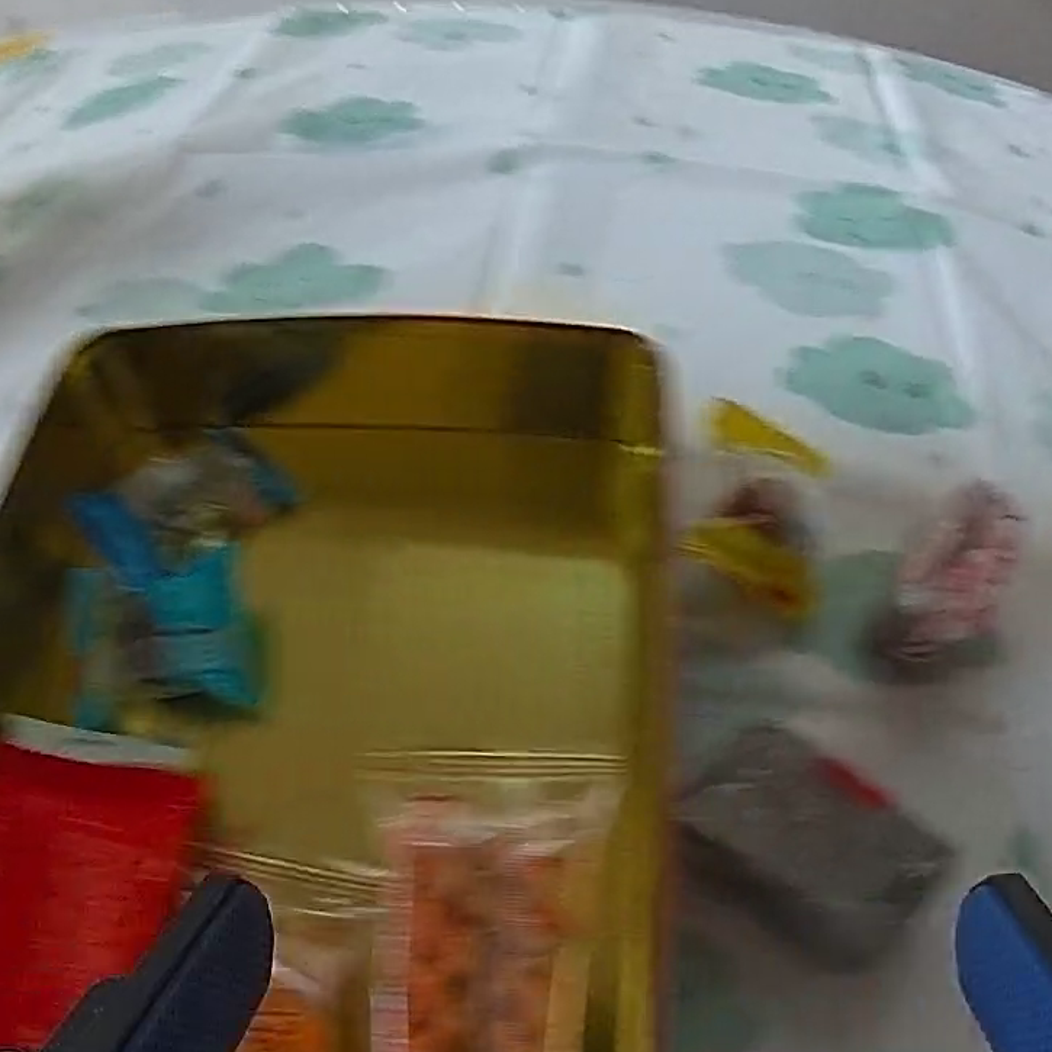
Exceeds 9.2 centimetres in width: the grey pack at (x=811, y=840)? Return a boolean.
False

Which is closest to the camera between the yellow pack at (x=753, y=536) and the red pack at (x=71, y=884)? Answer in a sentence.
Measured from the camera, the closer of the yellow pack at (x=753, y=536) and the red pack at (x=71, y=884) is the red pack.

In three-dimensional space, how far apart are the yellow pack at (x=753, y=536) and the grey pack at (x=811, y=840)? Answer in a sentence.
From the yellow pack at (x=753, y=536) to the grey pack at (x=811, y=840) it is 8.4 centimetres.

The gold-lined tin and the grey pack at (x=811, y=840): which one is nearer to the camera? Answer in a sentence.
Between the gold-lined tin and the grey pack at (x=811, y=840), the lens is nearest to the grey pack.

